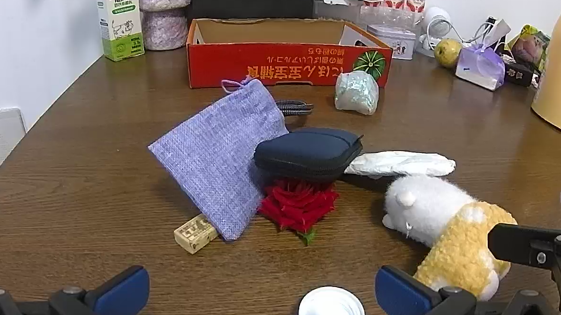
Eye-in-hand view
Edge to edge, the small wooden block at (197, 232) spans 28 millimeters.
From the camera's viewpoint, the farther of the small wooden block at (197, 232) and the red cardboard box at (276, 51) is the red cardboard box.
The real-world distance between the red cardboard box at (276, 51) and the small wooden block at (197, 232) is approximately 340 millimeters.
